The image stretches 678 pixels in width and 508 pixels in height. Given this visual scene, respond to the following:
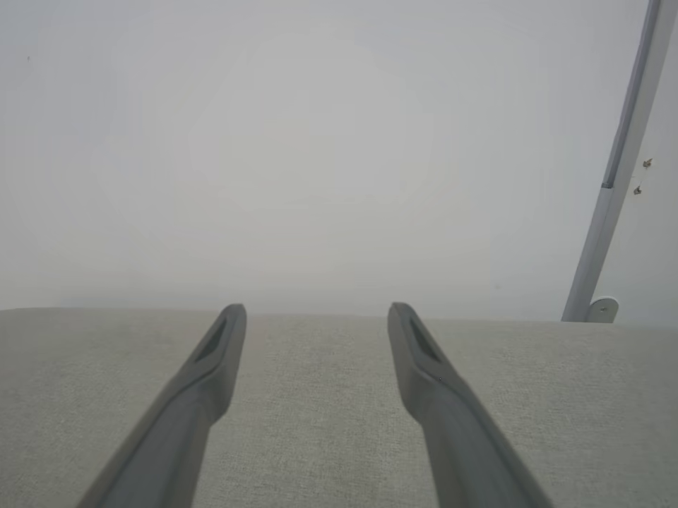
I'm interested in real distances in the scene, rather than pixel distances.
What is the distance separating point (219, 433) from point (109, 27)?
0.525 m

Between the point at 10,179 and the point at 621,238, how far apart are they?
999 mm

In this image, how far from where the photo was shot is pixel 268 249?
0.563 meters

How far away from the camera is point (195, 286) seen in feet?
2.000

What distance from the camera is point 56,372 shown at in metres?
0.357

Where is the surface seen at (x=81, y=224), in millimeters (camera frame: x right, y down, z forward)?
(-455, -52, 578)

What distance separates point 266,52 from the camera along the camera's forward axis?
1.437 feet

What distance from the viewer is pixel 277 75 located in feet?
1.472

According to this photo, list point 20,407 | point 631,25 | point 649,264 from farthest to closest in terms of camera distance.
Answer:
1. point 649,264
2. point 631,25
3. point 20,407

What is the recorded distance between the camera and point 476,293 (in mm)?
566

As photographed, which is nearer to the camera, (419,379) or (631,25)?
(419,379)

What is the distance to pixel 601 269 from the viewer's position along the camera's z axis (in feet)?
1.867

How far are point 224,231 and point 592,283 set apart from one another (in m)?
0.586

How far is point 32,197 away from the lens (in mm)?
566

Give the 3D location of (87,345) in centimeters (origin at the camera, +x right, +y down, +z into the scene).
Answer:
(-30.7, 11.2, 40.0)

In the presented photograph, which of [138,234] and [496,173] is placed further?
[138,234]

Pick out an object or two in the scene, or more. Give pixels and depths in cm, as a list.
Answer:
- slanted metal pole (624,155): 49.4 cm

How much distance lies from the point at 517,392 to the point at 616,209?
1.225ft
